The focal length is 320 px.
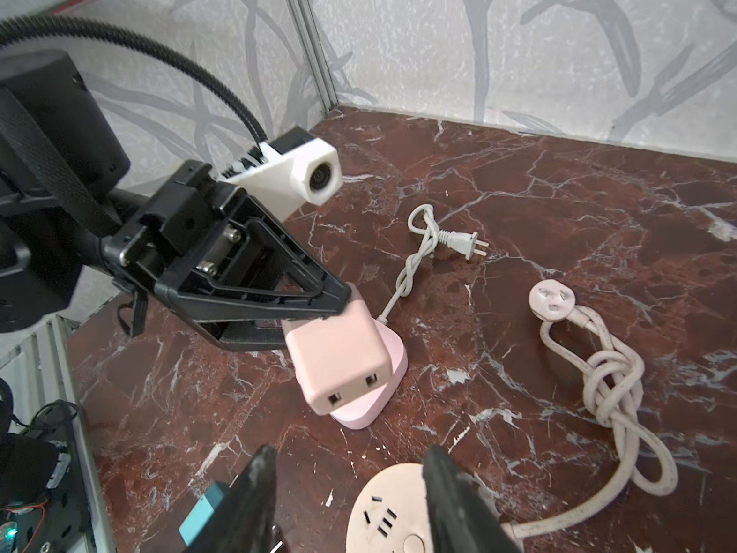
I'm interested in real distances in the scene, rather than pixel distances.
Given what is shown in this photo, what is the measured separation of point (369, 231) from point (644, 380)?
32.9cm

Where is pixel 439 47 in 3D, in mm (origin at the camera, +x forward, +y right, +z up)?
(549, 119, 364)

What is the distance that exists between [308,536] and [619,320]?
1.096 ft

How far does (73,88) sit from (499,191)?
44.3 cm

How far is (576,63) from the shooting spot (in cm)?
44.5

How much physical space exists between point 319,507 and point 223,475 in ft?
0.364

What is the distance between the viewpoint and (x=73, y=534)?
0.304 meters

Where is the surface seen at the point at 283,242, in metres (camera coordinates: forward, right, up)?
(0.158, -0.044, 0.016)

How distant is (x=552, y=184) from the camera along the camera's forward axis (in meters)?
0.430

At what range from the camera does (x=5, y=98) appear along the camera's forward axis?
0.381 feet

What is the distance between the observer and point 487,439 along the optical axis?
0.280 metres

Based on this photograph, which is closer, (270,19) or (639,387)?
(639,387)

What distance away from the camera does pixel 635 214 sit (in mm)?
373

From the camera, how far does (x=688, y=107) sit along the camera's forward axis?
0.405 metres

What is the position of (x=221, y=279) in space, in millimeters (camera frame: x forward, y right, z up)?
(149, -72, -1)

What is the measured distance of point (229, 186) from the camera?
0.163 metres

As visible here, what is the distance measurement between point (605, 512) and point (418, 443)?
0.444 feet

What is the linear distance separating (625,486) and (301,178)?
309 mm

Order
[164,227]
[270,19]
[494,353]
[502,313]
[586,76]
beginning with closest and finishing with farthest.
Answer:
[164,227], [494,353], [502,313], [586,76], [270,19]

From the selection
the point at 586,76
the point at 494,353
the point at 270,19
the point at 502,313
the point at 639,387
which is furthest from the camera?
the point at 270,19

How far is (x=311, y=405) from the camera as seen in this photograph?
13.4 cm

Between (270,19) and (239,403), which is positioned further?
(270,19)

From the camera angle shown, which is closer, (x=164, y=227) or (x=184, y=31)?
(x=164, y=227)
